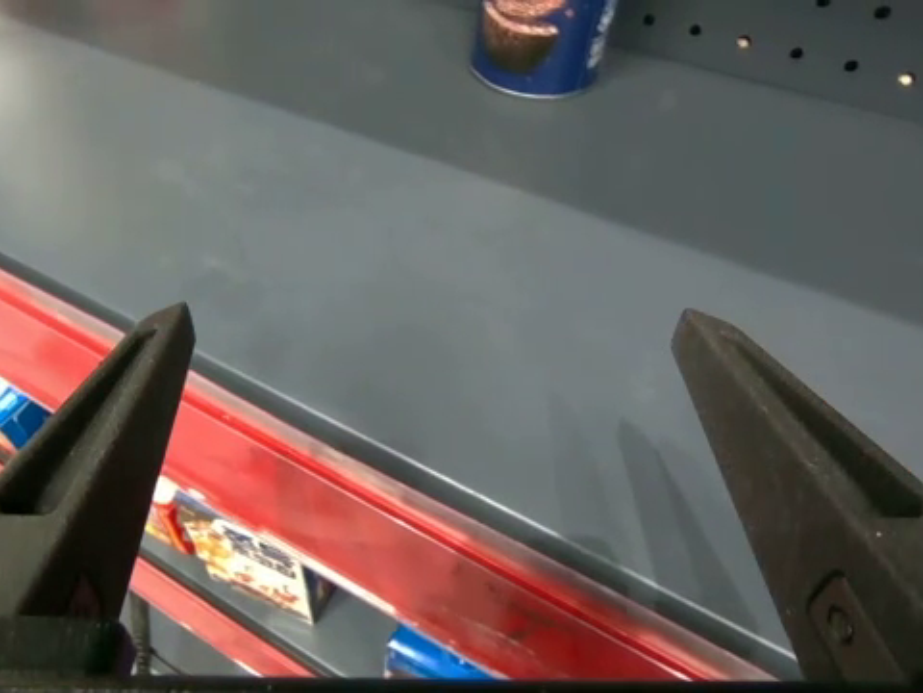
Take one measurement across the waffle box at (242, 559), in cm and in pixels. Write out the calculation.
Real size ≈ 13.7 cm
Edges: (178, 523), (324, 605)
Size in pixels = √((324 - 178)² + (605 - 523)²) = 167 px
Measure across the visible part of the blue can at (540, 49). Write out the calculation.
Real size ≈ 6.4 cm
Edges: (473, 49), (602, 49)
Size in pixels = 602 - 473 = 129 px
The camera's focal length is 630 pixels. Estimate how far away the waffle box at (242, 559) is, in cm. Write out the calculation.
Depth = focal length · real size / size in pixels = 630 · 13.7 / 167 = 51.7 cm
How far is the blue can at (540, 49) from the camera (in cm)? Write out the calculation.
Depth = focal length · real size / size in pixels = 630 · 6.4 / 129 = 31.3 cm
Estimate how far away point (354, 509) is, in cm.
19.6
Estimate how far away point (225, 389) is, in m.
0.21
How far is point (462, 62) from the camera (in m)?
0.34
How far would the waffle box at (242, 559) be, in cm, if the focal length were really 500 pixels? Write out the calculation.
Depth = focal length · real size / size in pixels = 500 · 13.7 / 167 = 41.0 cm
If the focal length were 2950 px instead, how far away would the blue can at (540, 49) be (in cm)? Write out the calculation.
Depth = focal length · real size / size in pixels = 2950 · 6.4 / 129 = 146.4 cm
